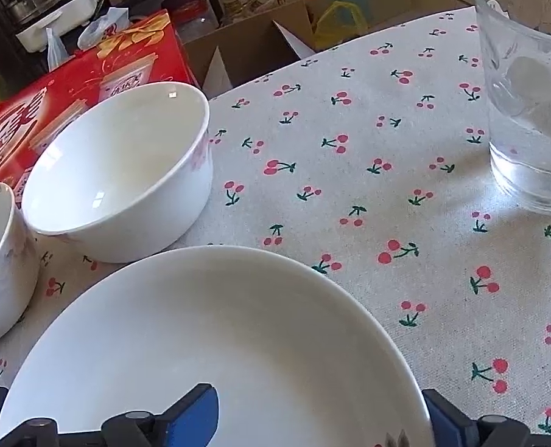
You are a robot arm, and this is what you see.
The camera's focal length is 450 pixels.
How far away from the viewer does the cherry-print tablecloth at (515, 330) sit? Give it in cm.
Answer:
15.8 cm
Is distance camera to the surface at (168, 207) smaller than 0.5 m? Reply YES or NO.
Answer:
YES
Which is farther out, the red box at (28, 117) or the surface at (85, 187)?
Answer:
the red box at (28, 117)
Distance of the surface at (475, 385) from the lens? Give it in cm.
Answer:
15.0 cm
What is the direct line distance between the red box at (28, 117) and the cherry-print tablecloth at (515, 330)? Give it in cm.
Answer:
57.4 cm
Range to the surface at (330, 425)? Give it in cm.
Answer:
13.3 cm
